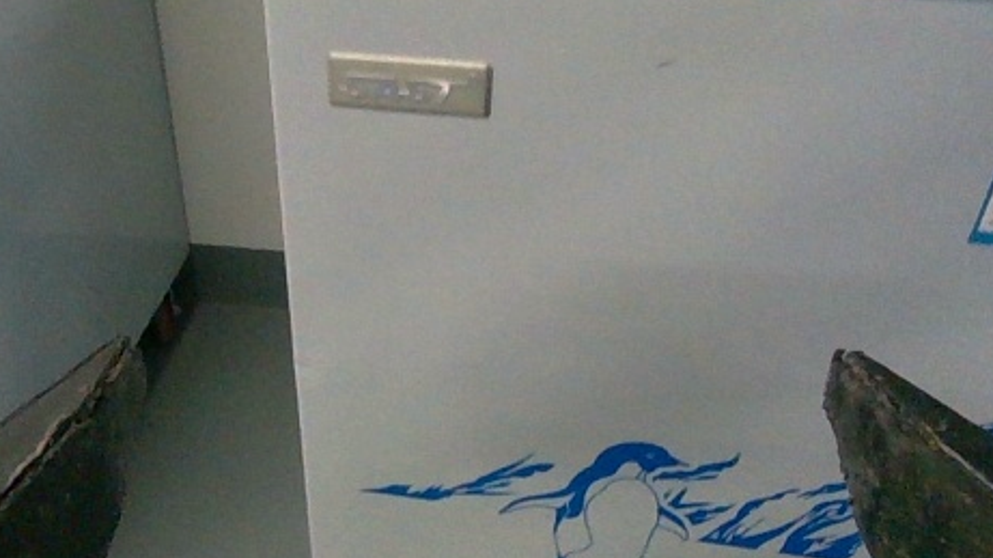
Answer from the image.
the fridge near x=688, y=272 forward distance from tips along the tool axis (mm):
248
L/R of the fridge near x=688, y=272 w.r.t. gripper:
right
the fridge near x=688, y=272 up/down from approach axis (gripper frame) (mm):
down by 160
